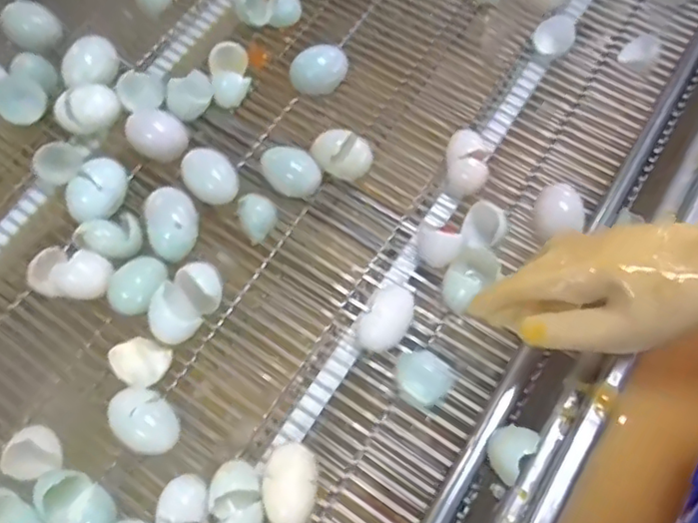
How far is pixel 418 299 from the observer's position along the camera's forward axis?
1.746 feet

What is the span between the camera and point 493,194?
0.574 m

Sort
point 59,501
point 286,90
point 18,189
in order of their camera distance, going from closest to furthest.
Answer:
point 59,501, point 18,189, point 286,90

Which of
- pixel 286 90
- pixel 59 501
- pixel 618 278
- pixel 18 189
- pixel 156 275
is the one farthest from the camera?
pixel 286 90

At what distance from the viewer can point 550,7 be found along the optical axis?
67.7cm

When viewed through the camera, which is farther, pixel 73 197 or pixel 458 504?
pixel 73 197

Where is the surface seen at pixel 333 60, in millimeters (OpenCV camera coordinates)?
(-16, -202, 600)

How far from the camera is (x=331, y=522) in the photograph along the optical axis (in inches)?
18.40

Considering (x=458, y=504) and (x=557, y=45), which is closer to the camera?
(x=458, y=504)

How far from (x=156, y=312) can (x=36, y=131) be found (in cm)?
25.7

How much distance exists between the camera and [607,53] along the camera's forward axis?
2.057 ft

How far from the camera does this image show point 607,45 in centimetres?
63.0

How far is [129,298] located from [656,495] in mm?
452

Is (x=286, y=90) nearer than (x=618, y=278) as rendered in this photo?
No

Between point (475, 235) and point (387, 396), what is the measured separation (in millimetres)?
168

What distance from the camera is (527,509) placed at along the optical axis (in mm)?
418

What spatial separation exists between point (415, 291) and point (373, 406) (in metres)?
0.109

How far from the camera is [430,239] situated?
525mm

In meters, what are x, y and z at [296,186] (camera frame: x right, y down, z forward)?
(-0.049, -0.070, 0.555)

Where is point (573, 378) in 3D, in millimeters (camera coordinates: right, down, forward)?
(172, 90, 453)

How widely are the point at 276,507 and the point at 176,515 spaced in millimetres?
75

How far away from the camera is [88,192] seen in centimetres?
53.3

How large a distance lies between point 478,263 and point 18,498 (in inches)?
16.38
